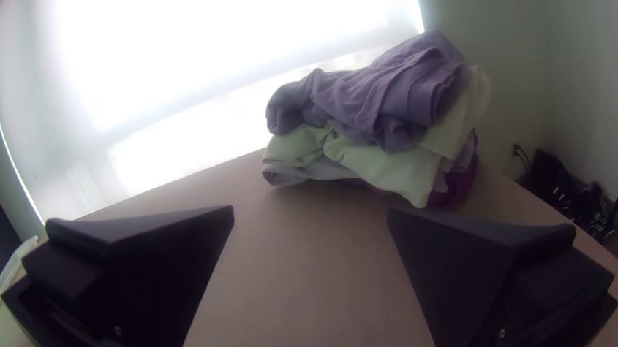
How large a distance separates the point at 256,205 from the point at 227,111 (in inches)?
18.26

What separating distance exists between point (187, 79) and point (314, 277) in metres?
0.69

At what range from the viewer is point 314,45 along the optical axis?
670mm

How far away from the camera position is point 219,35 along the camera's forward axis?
617 millimetres

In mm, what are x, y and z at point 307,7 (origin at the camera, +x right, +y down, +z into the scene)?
(-6, -478, 614)

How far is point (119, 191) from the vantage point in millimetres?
775

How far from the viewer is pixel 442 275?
6.7 centimetres

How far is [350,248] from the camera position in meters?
0.24

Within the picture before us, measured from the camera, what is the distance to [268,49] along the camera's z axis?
0.66m

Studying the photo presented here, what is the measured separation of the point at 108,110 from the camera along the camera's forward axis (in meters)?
0.64

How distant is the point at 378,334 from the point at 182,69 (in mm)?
781

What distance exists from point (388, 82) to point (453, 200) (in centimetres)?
14.1

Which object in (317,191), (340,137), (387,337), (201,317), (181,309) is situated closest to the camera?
(181,309)

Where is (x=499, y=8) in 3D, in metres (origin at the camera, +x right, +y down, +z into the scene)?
(0.809, -0.671, 0.650)

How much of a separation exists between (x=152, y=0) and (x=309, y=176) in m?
0.74

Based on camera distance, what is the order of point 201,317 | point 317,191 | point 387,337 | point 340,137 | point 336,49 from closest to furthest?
point 387,337, point 201,317, point 340,137, point 317,191, point 336,49

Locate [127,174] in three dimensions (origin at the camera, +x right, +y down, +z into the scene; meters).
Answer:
(-0.668, 0.023, 0.753)

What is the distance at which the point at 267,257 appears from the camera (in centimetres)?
26.5

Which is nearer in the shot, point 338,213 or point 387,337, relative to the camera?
point 387,337

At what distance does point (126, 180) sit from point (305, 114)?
82.3 cm

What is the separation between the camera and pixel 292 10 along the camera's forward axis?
2.011 feet

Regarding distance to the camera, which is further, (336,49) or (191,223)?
(336,49)

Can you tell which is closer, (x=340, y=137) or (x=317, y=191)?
(x=340, y=137)
